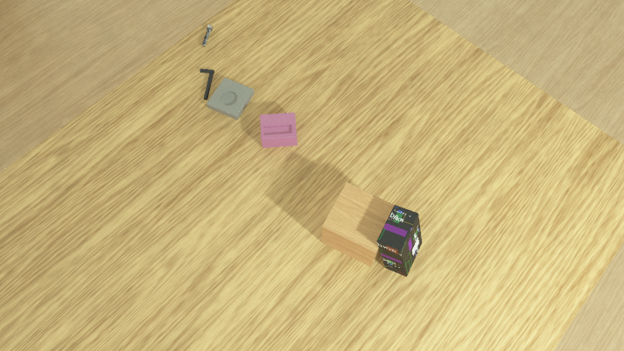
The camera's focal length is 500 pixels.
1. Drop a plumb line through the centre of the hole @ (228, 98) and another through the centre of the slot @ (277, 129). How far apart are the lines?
13.3 centimeters
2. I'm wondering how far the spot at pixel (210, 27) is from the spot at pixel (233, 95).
18.7 centimeters
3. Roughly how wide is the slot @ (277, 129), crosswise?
1.9 centimeters
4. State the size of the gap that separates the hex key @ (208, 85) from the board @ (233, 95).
1.0 centimeters
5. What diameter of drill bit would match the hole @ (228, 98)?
3.4 centimeters
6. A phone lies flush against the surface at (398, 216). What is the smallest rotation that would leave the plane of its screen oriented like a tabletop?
15 degrees
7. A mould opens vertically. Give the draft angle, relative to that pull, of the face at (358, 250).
0 degrees
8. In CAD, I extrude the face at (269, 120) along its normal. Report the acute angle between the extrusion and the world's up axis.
0 degrees
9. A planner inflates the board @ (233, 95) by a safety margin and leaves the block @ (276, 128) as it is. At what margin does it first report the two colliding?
4.8 centimeters
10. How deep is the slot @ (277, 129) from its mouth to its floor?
0.6 centimeters
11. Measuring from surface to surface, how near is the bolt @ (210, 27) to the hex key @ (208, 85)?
5.8 centimeters
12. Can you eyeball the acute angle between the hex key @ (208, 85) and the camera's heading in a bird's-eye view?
8 degrees
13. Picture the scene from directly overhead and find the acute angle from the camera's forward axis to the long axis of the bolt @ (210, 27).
12 degrees
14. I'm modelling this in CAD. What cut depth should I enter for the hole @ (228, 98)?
0.5 centimeters
